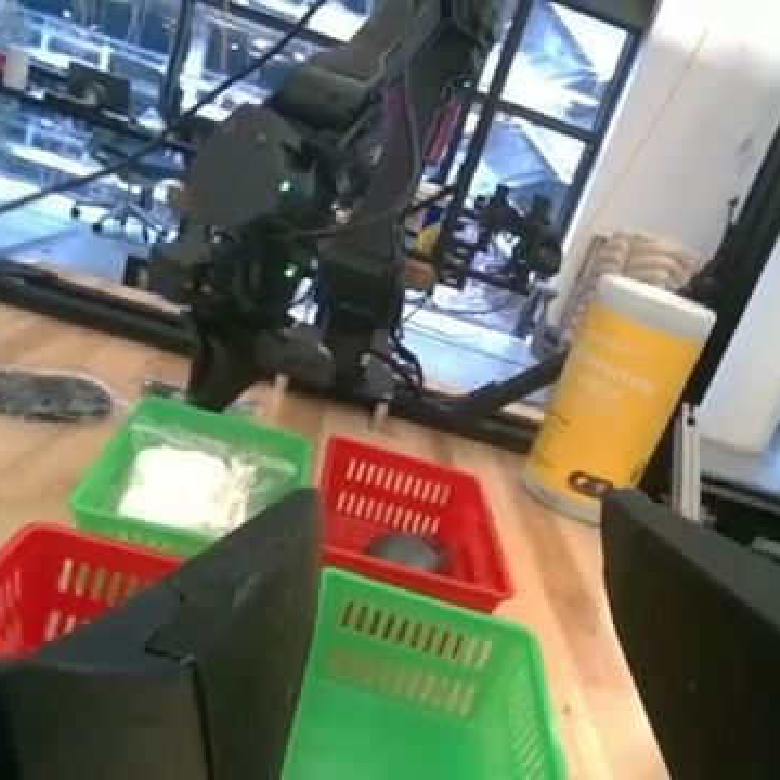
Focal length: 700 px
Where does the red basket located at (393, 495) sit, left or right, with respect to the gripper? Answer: left
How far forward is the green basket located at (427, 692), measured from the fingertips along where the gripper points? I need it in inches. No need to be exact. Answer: 7 in
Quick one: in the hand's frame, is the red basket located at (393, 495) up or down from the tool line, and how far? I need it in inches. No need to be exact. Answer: down 7 in
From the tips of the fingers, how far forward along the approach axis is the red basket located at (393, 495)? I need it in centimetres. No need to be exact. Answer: 36 cm
